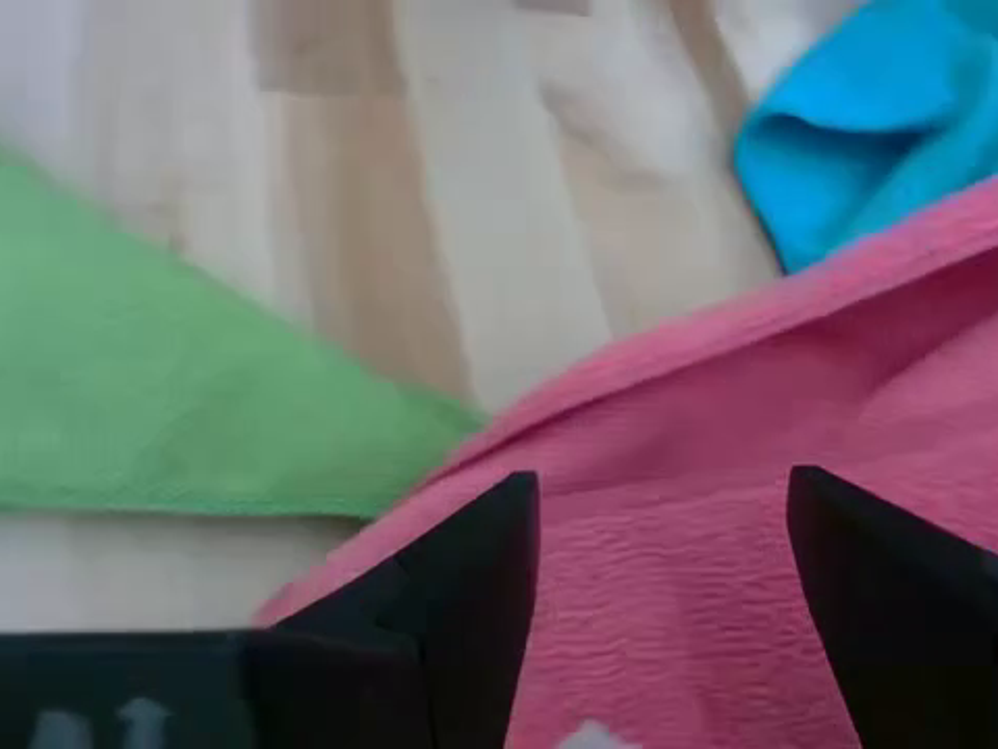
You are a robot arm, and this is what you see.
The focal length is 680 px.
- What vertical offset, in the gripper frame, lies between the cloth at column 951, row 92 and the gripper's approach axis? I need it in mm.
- up: 72 millimetres
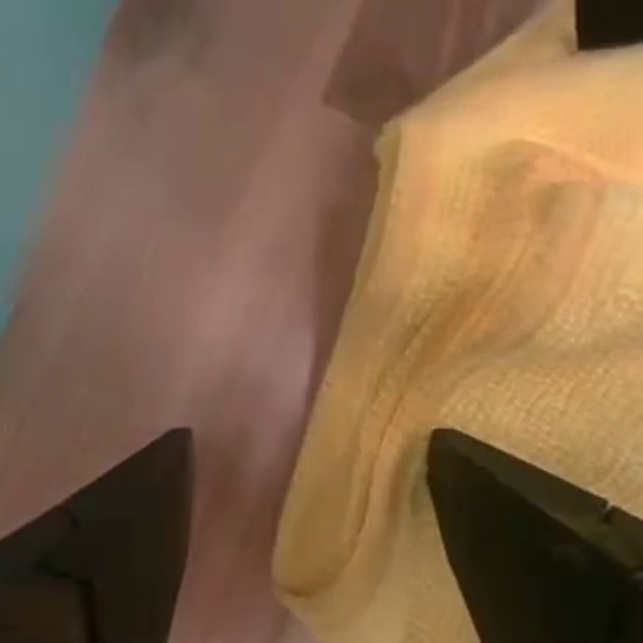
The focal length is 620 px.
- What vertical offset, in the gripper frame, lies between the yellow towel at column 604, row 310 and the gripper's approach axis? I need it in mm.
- up: 22 millimetres
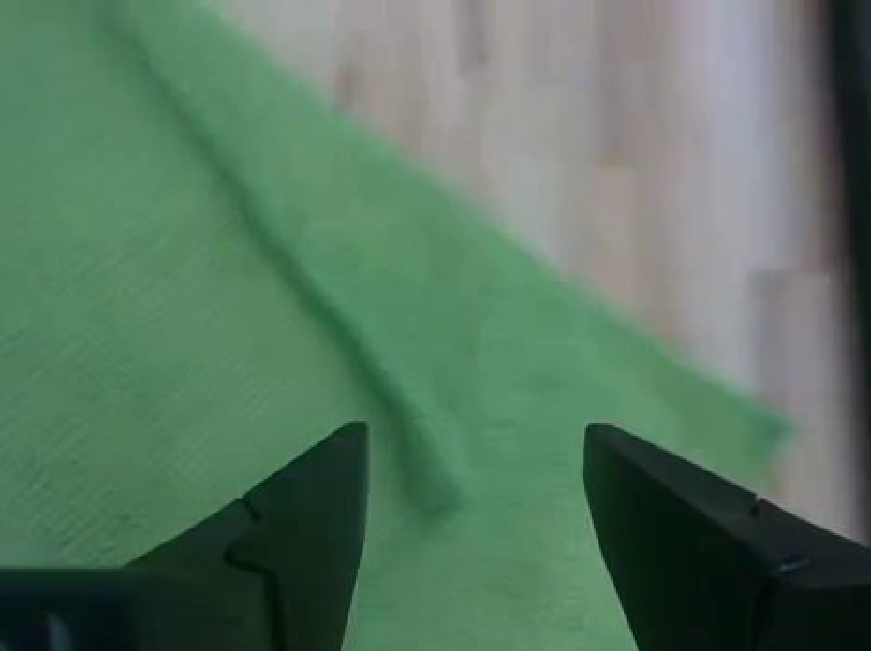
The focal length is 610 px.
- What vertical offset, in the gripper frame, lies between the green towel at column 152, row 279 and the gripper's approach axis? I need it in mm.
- up: 22 millimetres
